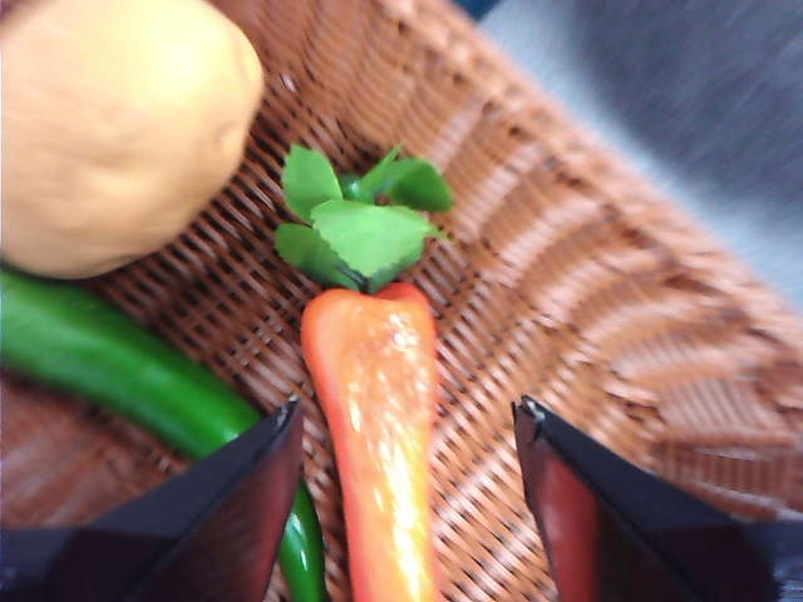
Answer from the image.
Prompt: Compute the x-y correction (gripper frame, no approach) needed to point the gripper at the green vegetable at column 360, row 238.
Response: left: 12 mm, up: 37 mm

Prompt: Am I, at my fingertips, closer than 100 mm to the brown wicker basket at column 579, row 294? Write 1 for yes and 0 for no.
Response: 1

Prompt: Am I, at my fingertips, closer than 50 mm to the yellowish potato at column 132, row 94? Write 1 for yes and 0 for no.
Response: 0

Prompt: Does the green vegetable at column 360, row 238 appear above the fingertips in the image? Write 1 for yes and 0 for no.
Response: 1

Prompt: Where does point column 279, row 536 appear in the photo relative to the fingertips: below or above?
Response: below

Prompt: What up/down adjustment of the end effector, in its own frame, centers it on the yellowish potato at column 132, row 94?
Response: up: 70 mm

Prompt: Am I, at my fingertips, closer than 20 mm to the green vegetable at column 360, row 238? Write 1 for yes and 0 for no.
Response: 0

